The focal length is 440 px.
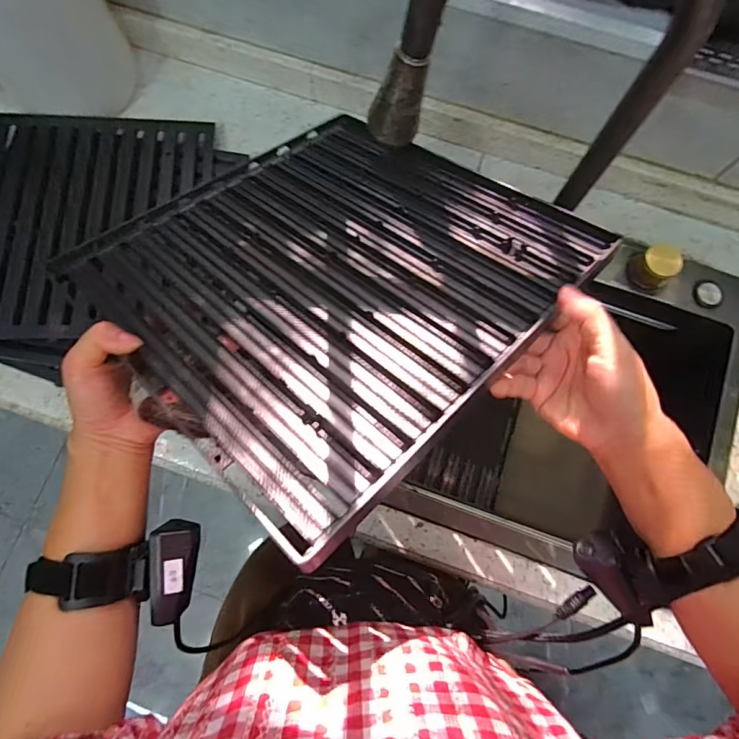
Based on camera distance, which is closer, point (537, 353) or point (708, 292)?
point (537, 353)

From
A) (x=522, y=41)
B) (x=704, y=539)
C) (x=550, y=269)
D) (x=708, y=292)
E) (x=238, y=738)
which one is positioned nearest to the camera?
(x=238, y=738)

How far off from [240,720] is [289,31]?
74.4 cm

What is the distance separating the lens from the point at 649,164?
588mm

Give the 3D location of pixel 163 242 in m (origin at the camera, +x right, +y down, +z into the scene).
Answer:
(-0.186, -0.115, 0.394)

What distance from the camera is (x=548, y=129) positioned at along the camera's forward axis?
0.584m

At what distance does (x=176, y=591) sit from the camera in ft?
1.059

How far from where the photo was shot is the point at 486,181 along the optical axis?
420 millimetres

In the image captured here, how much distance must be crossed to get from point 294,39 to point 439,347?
548mm

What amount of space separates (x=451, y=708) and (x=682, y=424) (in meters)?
0.537

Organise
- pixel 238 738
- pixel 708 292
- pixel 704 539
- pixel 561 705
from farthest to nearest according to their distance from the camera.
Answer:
pixel 561 705 → pixel 708 292 → pixel 704 539 → pixel 238 738

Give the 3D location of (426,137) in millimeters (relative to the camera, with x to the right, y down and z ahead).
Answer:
(87, -351, 659)

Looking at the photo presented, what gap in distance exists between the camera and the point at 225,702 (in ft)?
0.831

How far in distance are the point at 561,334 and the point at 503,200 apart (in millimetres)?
144

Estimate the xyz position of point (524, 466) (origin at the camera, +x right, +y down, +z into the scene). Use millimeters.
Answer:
(299, 188, 844)

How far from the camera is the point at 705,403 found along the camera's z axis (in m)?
0.584

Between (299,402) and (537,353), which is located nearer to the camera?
(299,402)

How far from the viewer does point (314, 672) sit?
28.4cm

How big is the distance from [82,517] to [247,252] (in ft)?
0.790

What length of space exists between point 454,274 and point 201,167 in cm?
45.5

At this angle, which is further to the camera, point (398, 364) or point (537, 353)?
point (537, 353)

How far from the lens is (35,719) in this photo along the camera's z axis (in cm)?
27.4

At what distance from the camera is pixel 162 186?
1.968ft
